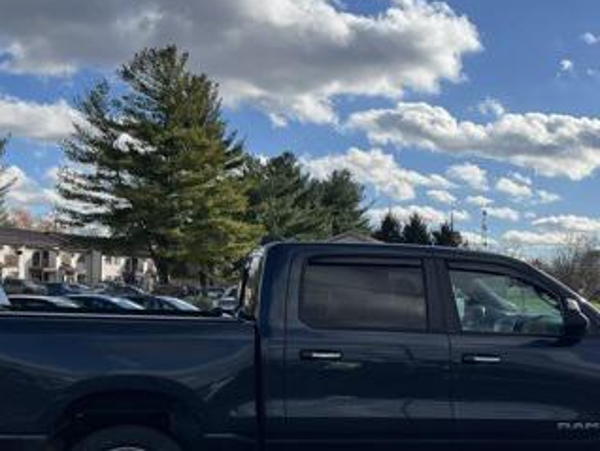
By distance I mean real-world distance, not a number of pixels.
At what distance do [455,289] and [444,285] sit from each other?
0.08 metres

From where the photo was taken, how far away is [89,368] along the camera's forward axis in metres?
5.46

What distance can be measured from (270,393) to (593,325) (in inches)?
87.9

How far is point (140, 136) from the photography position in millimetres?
42582

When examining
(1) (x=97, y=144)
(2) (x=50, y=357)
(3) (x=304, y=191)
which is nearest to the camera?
(2) (x=50, y=357)

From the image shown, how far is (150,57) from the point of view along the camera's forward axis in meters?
43.1

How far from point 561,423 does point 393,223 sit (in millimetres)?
72866

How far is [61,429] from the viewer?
5.61 m

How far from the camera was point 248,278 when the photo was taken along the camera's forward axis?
263 inches

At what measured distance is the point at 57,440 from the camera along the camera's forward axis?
580cm

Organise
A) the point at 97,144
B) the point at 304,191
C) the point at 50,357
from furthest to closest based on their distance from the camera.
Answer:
the point at 304,191 → the point at 97,144 → the point at 50,357

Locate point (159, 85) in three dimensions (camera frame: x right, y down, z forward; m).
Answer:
(-6.49, -6.44, 43.08)

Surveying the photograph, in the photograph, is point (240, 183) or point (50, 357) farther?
point (240, 183)

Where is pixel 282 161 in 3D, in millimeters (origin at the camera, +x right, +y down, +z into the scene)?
(-1246, -4589, 66021)

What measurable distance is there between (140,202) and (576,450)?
123 ft

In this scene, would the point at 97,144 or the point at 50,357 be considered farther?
the point at 97,144

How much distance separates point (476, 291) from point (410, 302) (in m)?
0.47

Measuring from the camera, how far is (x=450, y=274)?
5.94 metres

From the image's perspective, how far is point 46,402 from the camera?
5.46 metres

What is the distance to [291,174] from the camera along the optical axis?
6455cm

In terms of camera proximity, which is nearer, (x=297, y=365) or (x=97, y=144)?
(x=297, y=365)

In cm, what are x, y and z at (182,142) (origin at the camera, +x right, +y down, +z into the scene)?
(-538, -377, 4231)

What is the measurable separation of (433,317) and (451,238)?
227 ft
